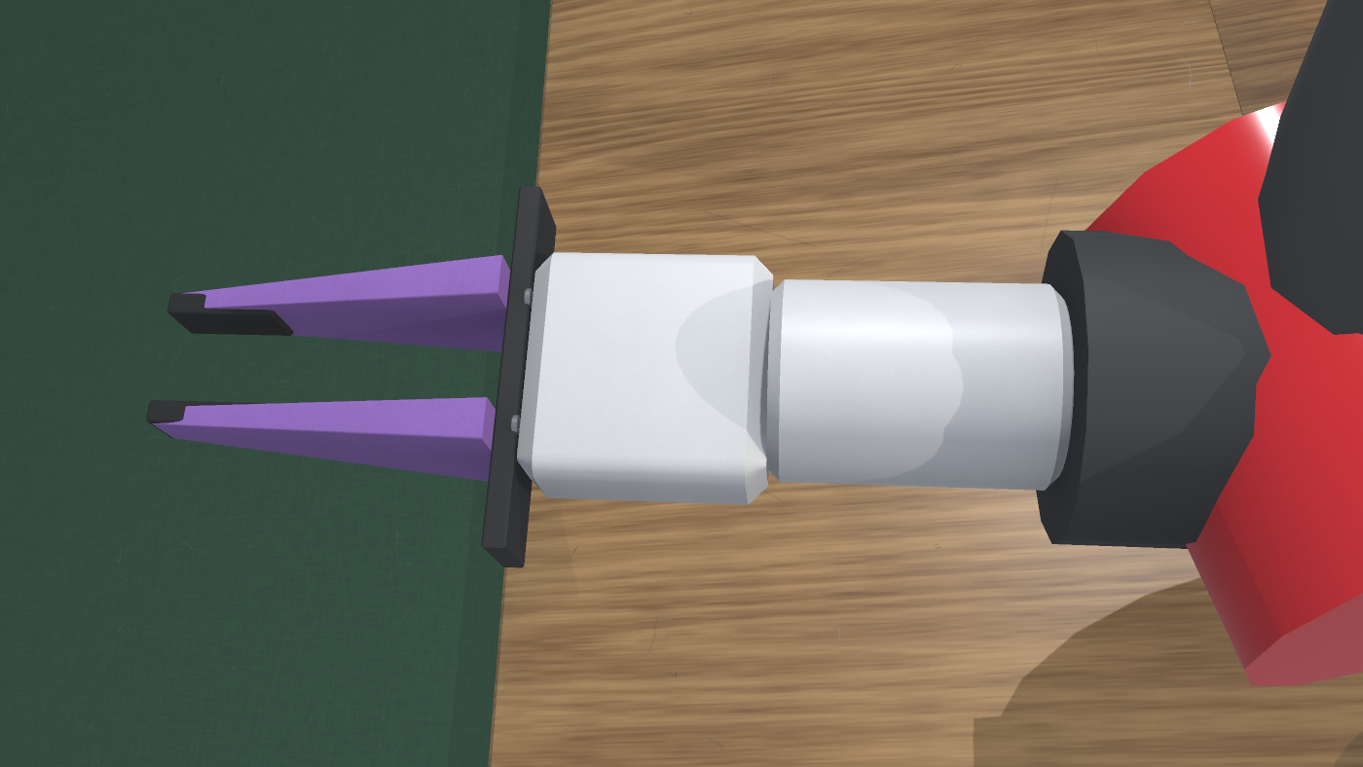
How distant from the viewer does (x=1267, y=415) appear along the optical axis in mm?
290

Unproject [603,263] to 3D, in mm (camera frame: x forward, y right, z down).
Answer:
(341, -20, -31)

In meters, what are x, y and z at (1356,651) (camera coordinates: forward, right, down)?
(0.320, 0.161, 0.064)

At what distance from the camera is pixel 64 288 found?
5.503 ft

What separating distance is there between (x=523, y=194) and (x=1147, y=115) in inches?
12.44

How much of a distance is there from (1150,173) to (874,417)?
89 mm

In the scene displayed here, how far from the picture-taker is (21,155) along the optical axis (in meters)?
1.801

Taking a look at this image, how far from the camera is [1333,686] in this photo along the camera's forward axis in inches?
17.46

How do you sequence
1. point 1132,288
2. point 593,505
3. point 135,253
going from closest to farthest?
1. point 1132,288
2. point 593,505
3. point 135,253

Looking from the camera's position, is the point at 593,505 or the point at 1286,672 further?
the point at 593,505

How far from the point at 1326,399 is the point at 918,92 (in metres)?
0.332

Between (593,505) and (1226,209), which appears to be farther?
(593,505)

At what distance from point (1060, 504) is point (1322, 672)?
79 mm

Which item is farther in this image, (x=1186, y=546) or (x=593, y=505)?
(x=593, y=505)

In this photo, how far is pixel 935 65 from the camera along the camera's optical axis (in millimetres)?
590

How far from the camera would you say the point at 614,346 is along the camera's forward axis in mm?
333

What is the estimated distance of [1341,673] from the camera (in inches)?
13.32

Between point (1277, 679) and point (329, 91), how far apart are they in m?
1.580

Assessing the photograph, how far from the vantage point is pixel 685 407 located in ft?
1.069

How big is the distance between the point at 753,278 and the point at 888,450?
0.055 m

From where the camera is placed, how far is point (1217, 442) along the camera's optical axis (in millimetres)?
294

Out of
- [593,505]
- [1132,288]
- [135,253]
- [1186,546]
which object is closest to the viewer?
[1132,288]

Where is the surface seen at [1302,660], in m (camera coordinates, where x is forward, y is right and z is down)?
(0.313, 0.145, 0.065)
